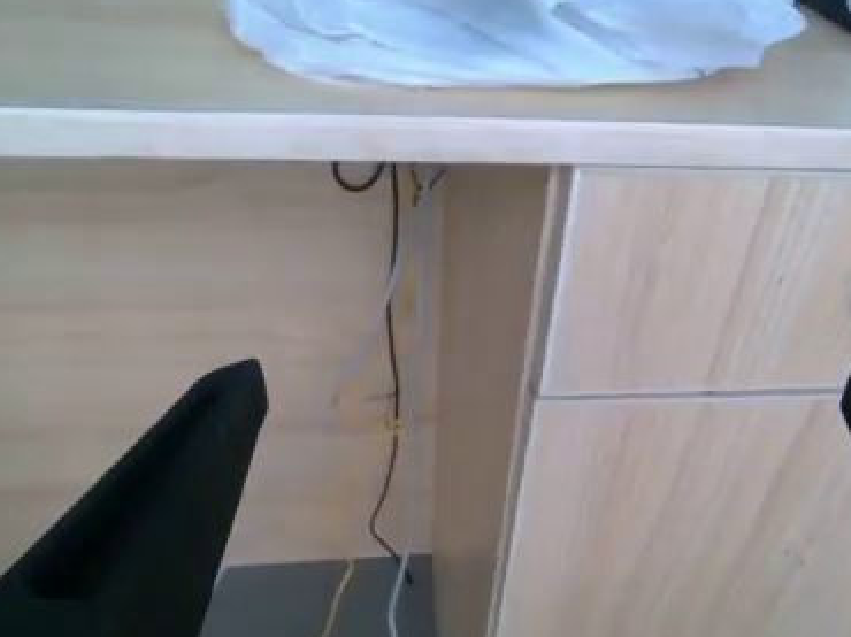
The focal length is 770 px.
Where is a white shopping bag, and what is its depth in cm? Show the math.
Pixel: (507, 28)
Endpoints: (233, 36), (794, 36)
Size in the image = 794 - 233 = 561 px
True size ≈ 23.0 cm
Distance from the camera = focal length · true size / size in the image = 770 · 23.0 / 561 = 31.6 cm
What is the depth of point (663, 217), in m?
0.331
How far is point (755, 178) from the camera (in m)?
0.322
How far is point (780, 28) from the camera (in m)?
0.321
